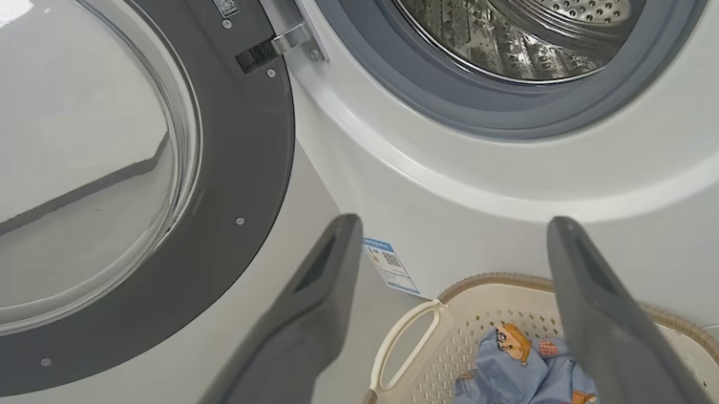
Tell me how far into the scene the surface at [170, 375] sits, measured from the camera. Tell me briefly.
Answer:
Somewhere near 31.1 inches.
Could you estimate how far the surface at [88, 183] is from the camera? Tell me briefly.
Answer:
Around 17.1 inches.
whats closer to the camera the surface at [129, 201] or the surface at [519, 54]
Answer in a sentence.
Answer:
I'd say the surface at [129, 201].
